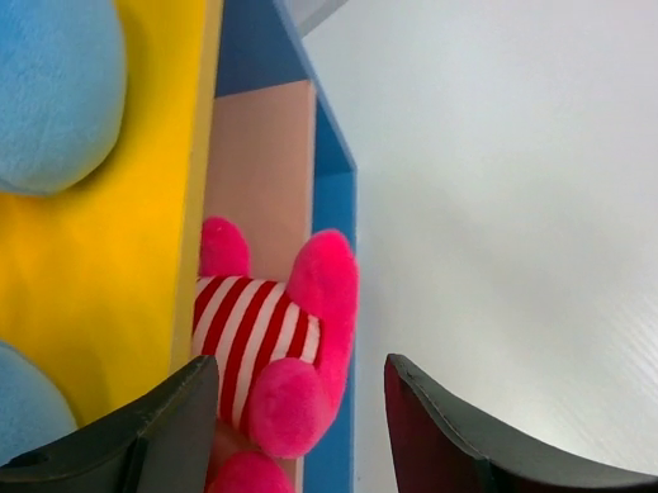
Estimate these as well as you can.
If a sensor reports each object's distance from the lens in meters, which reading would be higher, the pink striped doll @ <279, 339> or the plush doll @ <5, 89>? the pink striped doll
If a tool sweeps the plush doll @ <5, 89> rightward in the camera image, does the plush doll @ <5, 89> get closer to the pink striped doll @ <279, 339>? yes
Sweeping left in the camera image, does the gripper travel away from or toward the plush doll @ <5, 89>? toward
